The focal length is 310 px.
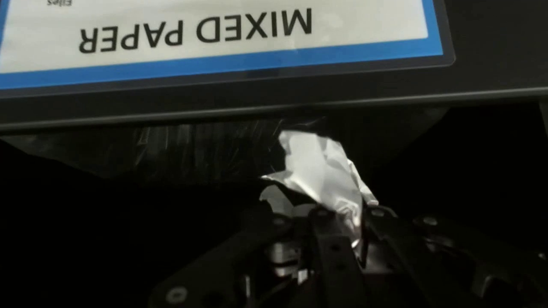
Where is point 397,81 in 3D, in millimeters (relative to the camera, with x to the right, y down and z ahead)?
(69, -42, 178)

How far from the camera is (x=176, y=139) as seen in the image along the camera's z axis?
55.2 cm

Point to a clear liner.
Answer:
(192, 149)

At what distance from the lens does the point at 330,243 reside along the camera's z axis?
97mm

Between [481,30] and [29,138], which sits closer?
[481,30]

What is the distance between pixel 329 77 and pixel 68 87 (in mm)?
159

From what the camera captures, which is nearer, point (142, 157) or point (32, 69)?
point (32, 69)

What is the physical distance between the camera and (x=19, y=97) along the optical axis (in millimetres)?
195

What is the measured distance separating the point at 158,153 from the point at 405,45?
0.433 m

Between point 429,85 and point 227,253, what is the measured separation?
5.71 inches

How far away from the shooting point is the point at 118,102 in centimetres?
18.9

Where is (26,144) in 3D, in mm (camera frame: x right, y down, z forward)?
(-234, -11, 295)

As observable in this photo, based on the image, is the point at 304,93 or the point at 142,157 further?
the point at 142,157

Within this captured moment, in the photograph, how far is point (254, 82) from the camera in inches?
7.27

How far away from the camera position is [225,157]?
56.9 cm

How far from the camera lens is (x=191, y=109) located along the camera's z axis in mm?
185

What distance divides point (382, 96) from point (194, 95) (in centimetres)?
10.9

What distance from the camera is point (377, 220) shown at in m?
0.118
